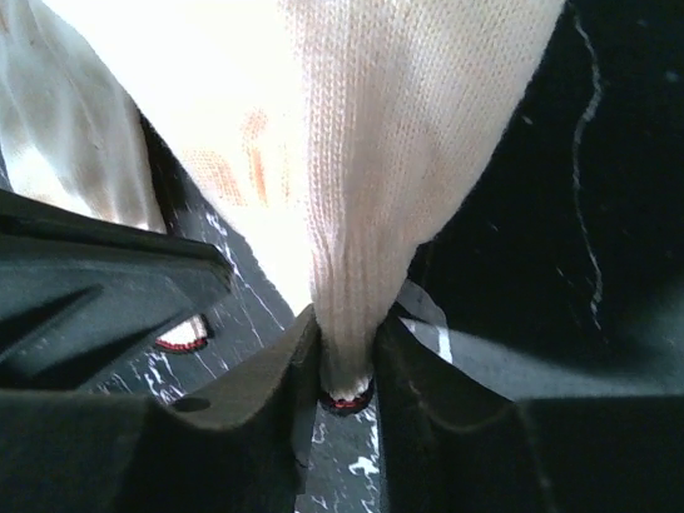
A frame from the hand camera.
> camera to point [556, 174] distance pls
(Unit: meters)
0.101
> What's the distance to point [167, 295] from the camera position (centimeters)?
14.7
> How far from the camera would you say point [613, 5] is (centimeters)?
8.0
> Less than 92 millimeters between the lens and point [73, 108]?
no
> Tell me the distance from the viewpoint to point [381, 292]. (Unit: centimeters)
11.9
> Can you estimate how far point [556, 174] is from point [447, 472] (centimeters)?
7.6
